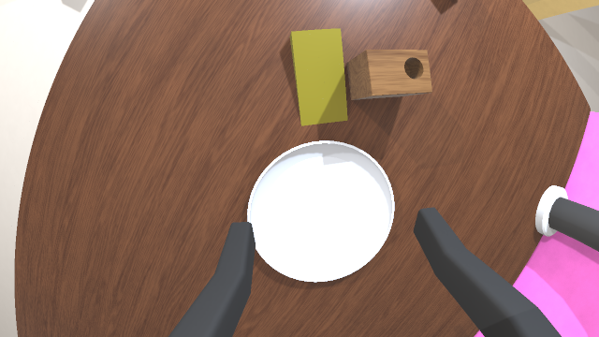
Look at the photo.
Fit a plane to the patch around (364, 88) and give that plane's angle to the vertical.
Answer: 0°
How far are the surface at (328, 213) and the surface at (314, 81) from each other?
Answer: 14 cm
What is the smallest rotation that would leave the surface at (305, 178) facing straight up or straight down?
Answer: 0°
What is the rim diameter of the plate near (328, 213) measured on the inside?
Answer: 16 cm
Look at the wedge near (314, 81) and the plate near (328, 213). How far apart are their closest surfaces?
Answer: 2 cm
